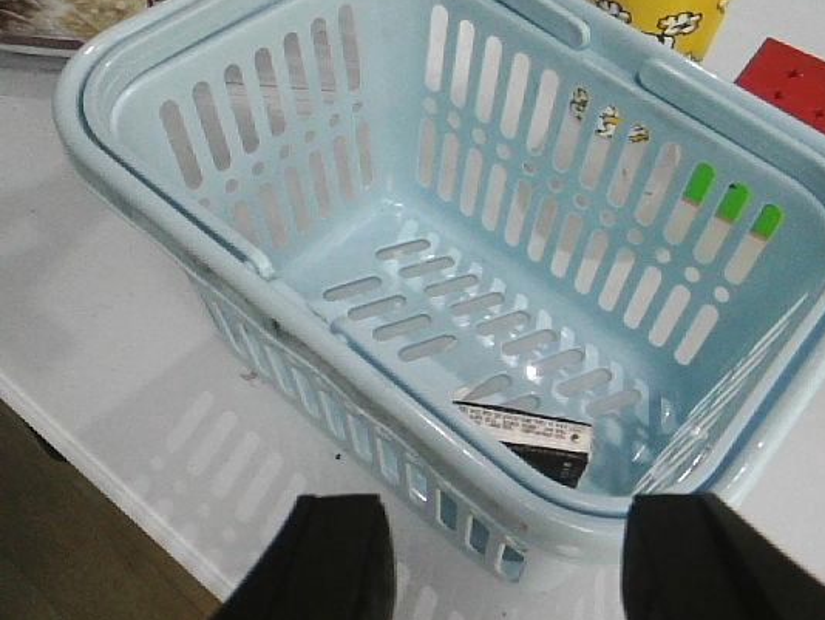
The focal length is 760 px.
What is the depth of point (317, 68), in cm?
41.5
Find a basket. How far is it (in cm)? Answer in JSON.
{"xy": [427, 203], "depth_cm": 52.4}
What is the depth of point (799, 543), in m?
0.436
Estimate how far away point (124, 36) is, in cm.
32.4
